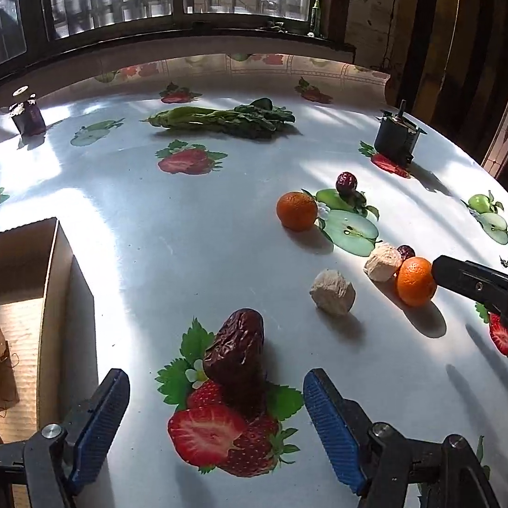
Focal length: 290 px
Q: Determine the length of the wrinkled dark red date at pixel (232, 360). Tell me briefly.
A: Around 1.5 inches, longest side.
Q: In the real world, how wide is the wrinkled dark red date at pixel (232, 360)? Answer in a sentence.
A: My estimate is 1.1 inches.
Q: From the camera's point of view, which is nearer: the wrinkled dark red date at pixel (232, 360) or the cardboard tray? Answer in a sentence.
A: I'd say the wrinkled dark red date.
